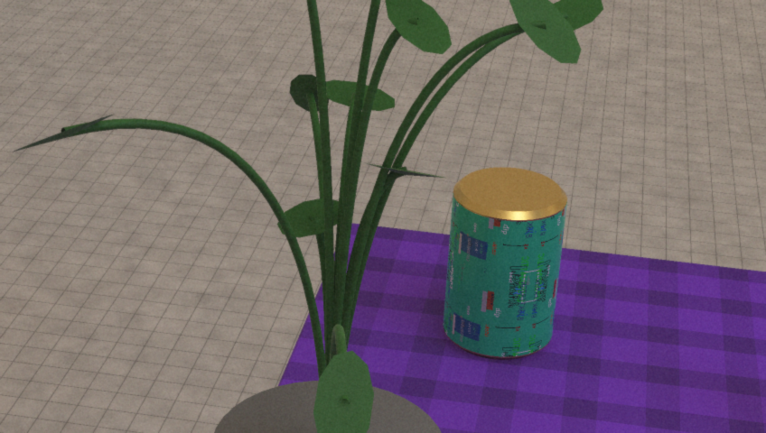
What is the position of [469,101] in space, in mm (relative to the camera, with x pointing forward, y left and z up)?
(3670, -210, 281)

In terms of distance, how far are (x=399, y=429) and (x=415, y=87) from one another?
302.7cm

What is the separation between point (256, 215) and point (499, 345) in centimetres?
211.6

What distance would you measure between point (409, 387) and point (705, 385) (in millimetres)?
193

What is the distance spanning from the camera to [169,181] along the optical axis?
3.19 metres

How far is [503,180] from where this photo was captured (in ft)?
3.23

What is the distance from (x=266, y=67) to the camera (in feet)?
12.51

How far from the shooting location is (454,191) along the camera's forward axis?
0.97 metres

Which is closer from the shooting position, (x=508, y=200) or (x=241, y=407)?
(x=241, y=407)

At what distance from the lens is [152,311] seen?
2.71 m

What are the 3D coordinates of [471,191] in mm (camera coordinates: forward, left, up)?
(969, -57, 16)

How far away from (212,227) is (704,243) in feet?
3.26

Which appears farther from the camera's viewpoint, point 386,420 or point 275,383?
point 275,383

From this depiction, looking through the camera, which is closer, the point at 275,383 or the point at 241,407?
the point at 241,407

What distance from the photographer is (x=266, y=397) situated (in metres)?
0.76

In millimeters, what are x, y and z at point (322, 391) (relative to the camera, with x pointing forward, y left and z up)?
(539, 22, -63)

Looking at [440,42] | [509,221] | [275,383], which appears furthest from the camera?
[275,383]

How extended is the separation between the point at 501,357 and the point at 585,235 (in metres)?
2.10

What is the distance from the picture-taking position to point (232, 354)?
2.60m

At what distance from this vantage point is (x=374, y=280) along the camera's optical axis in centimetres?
108.4

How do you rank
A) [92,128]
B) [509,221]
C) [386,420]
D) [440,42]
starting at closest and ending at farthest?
1. [92,128]
2. [440,42]
3. [386,420]
4. [509,221]

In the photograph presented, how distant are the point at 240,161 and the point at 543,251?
1.248ft

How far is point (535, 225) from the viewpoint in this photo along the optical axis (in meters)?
0.95
